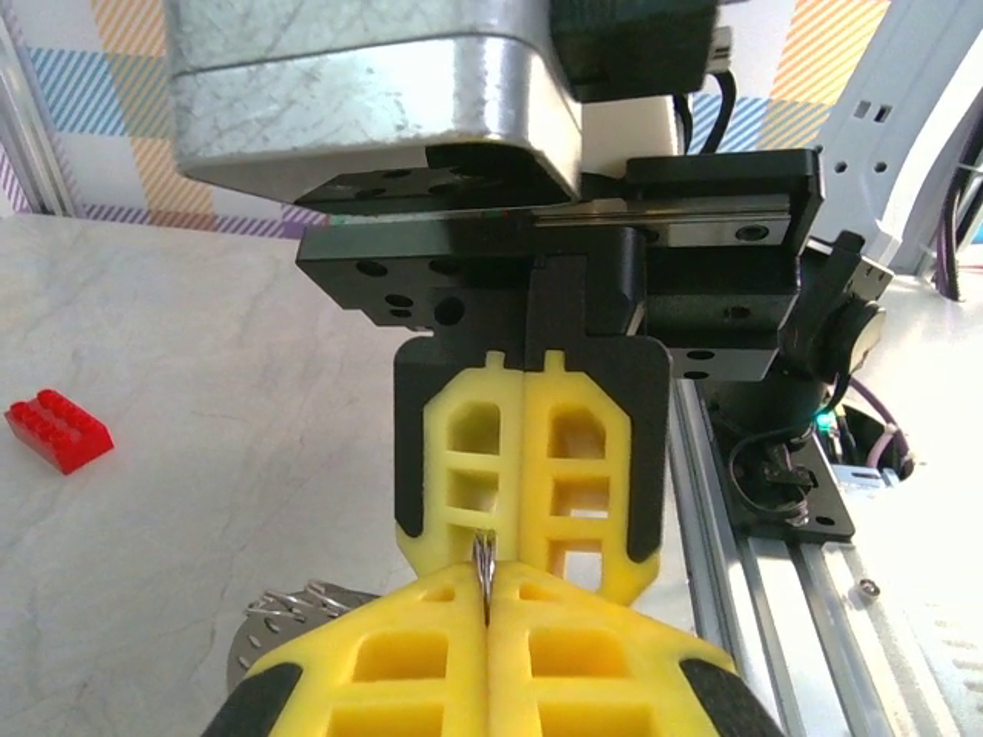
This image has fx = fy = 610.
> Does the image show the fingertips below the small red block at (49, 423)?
Yes.
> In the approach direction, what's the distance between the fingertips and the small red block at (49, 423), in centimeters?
Approx. 25.3 centimeters.
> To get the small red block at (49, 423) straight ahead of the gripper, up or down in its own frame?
Move down.
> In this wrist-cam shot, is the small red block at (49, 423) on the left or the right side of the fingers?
Confirmed: left.
